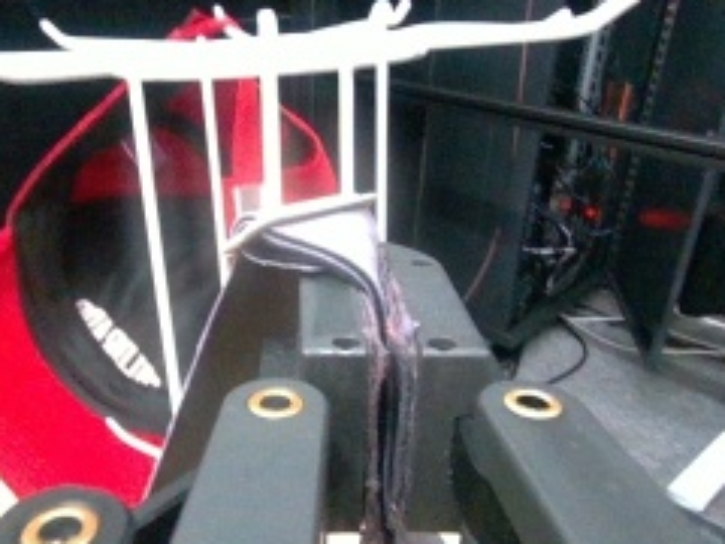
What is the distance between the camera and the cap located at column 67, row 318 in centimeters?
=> 37.4 centimeters
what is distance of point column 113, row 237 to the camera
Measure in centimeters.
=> 39.1 centimeters
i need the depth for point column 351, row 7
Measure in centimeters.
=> 167.4 centimeters
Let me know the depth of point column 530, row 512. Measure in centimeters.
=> 6.1 centimeters
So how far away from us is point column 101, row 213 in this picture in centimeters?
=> 38.2 centimeters
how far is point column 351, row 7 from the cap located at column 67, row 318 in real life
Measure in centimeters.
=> 148.4 centimeters
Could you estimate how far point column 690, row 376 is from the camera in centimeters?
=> 186.6 centimeters
